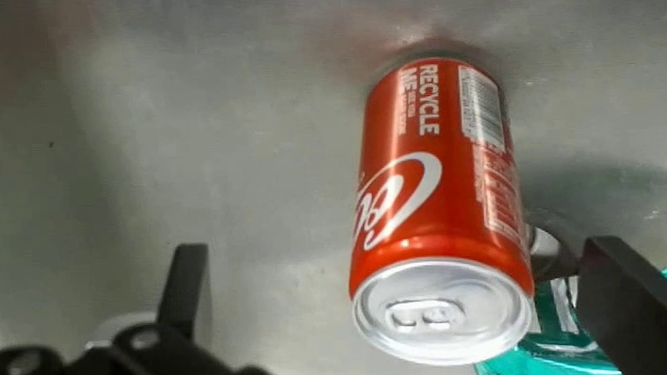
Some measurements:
narrower than 30 mm, the can near (440, 254)?
no
At what distance from the camera does the can near (440, 254) appear? Report lengths in millimetres. Roughly is fine.
199 mm
Determine the length of the can near (440, 254). Report lengths in millimetres. Roughly is fine.
113 mm
